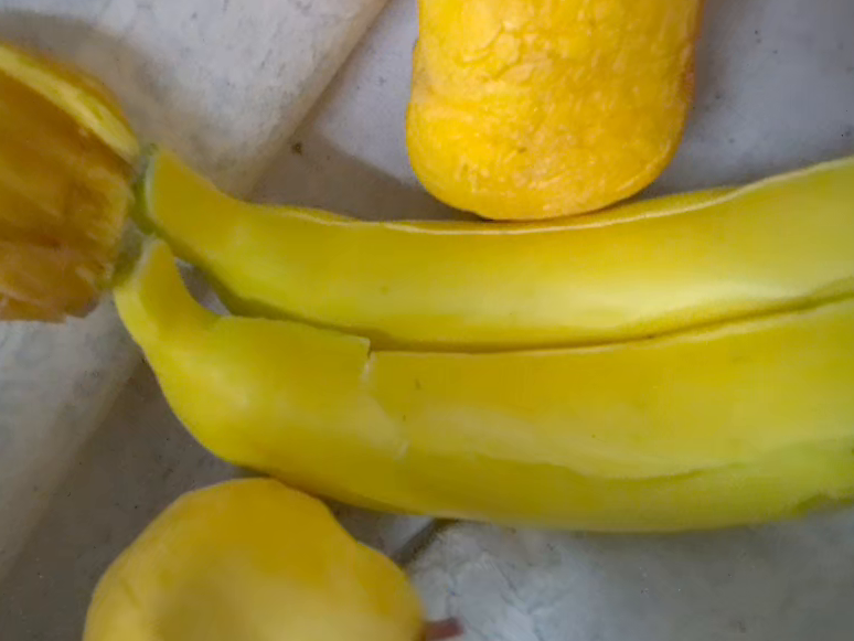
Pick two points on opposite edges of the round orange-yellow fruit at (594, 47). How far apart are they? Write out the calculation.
Real size ≈ 5.1 cm
Edge pixels: (417, 32), (696, 57)
Apparent size = √((696 - 417)² + (57 - 32)²) = 280 px
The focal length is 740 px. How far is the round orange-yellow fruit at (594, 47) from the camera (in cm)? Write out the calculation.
Distance from the camera = focal length · real size / apparent size = 740 · 5.1 / 280 = 13.5 cm
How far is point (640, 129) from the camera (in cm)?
13.6
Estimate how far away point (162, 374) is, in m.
0.13
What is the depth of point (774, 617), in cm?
13.2
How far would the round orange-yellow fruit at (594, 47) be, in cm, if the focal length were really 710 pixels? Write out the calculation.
Distance from the camera = focal length · real size / apparent size = 710 · 5.1 / 280 = 12.9 cm
